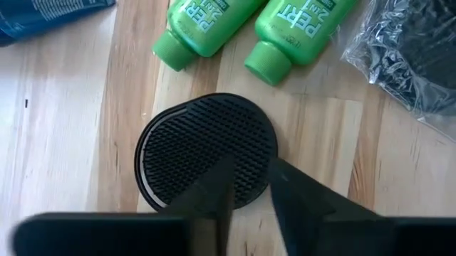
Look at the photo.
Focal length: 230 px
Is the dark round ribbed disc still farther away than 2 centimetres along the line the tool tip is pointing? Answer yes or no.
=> yes
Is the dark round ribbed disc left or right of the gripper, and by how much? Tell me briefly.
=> From here, 2.5 centimetres to the left.
